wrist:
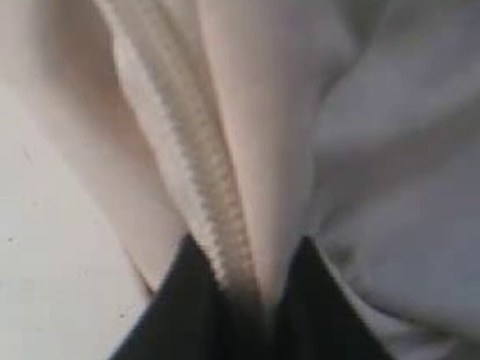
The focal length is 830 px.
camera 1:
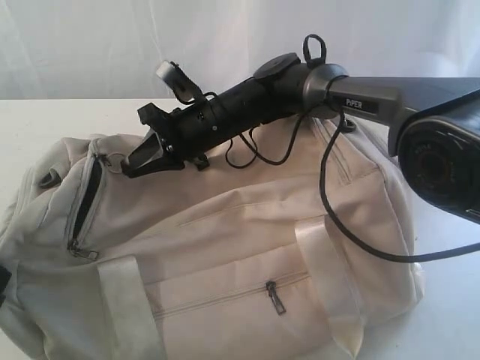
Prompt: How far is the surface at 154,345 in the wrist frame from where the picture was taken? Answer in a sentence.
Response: The surface at 154,345 in the wrist frame lies at roughly 8.9 centimeters from the camera.

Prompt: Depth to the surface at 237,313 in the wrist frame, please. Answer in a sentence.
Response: The surface at 237,313 in the wrist frame lies at roughly 10.0 centimeters from the camera.

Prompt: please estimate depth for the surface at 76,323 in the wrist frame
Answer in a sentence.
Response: Along the camera's viewing axis, the surface at 76,323 in the wrist frame is 25.6 centimeters out.

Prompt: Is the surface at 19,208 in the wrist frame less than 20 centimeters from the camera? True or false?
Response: false

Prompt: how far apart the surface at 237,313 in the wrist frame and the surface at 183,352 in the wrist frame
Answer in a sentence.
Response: Going straight from the surface at 237,313 in the wrist frame to the surface at 183,352 in the wrist frame covers 1.3 centimeters.

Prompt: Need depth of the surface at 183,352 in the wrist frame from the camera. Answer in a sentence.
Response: In camera coordinates, the surface at 183,352 in the wrist frame has a depth of 8.8 centimeters.

